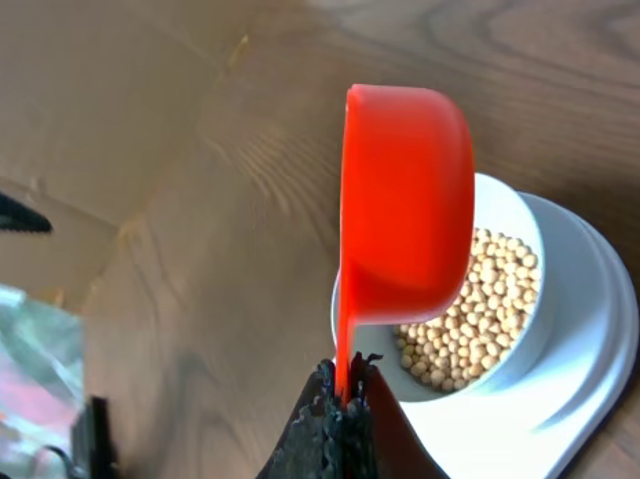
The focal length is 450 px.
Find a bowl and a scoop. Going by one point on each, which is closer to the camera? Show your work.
Bowl: at (504, 215), depth: about 22.6 cm
Scoop: at (409, 160), depth: about 9.7 cm
Depths: 9.7 < 22.6
Closer to the camera: scoop
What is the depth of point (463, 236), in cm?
9.9
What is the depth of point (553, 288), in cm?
20.9
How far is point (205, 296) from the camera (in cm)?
56.1
